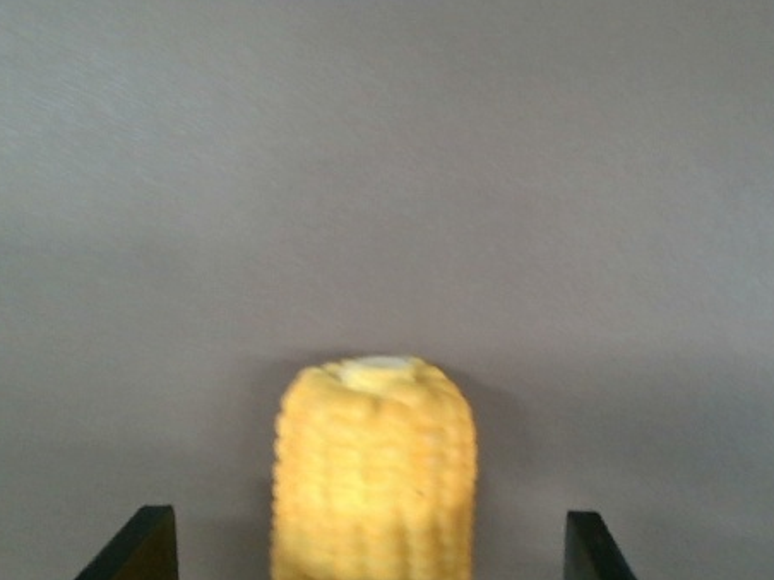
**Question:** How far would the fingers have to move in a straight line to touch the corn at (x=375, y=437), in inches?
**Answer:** 1.2 in

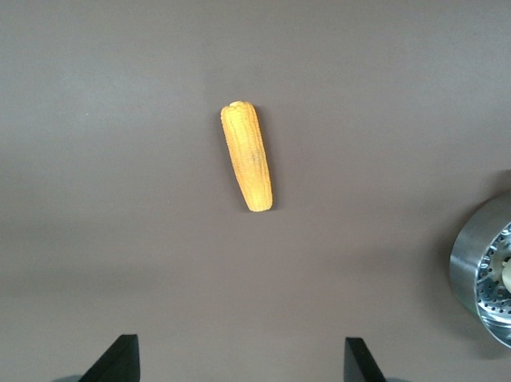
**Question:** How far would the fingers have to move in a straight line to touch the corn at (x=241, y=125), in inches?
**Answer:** 14.1 in

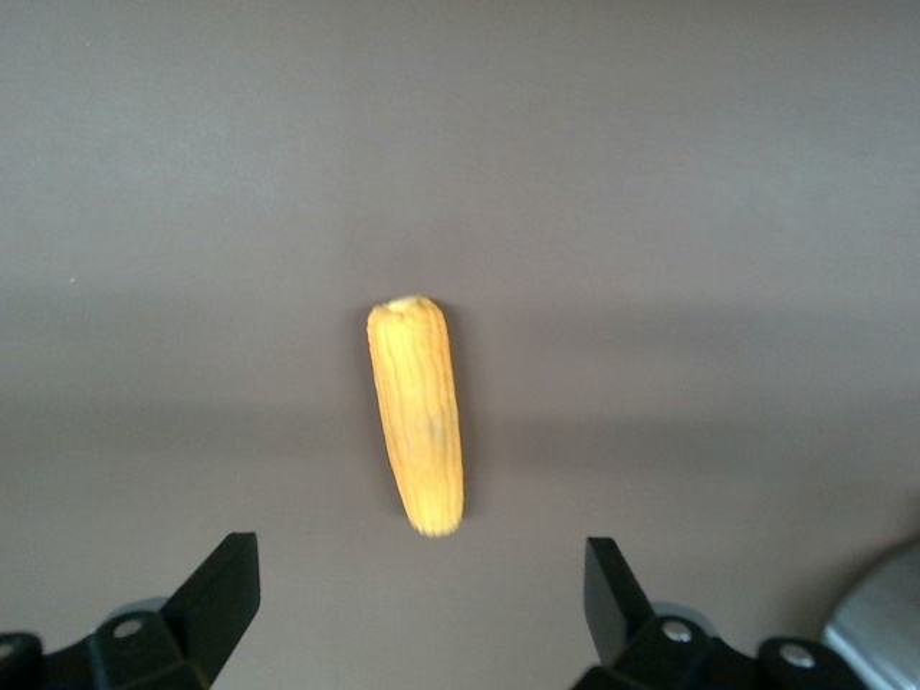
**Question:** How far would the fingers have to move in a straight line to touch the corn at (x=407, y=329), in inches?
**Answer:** 7.2 in

